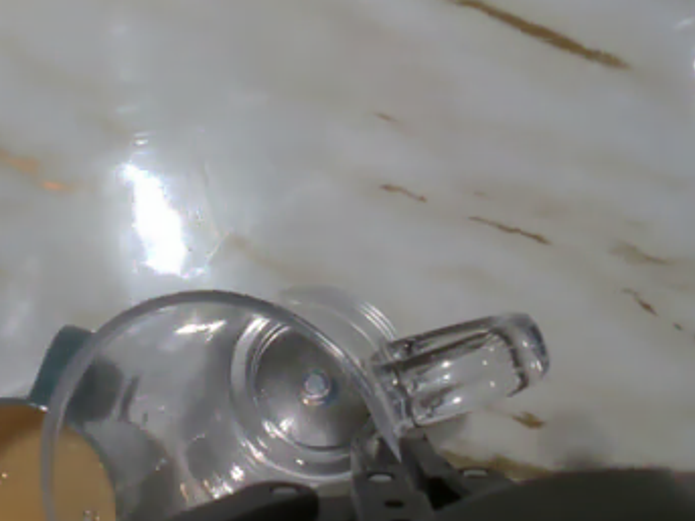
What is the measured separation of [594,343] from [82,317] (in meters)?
0.238

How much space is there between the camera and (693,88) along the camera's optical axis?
462mm

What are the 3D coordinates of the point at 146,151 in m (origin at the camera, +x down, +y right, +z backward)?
(-0.051, -0.094, -0.422)

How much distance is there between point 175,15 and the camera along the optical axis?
43.0cm

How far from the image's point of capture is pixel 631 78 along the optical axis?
1.504 feet

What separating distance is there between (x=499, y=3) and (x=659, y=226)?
130 mm

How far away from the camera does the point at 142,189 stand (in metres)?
0.420

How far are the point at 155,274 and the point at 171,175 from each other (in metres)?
0.047

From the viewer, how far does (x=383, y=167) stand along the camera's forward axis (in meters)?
0.437

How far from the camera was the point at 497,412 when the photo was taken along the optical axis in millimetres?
432

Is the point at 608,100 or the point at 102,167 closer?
the point at 102,167

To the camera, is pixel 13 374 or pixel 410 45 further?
pixel 410 45

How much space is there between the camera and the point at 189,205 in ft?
1.385

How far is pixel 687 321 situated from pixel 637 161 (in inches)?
3.08

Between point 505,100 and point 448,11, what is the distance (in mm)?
51

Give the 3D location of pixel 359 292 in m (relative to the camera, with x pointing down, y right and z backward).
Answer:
(0.015, 0.006, -0.430)

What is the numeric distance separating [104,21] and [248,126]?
3.36 inches

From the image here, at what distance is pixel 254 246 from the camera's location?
1.393 feet

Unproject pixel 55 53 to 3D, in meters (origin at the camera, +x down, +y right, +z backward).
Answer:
(-0.098, -0.138, -0.420)

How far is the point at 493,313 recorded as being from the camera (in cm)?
43.6
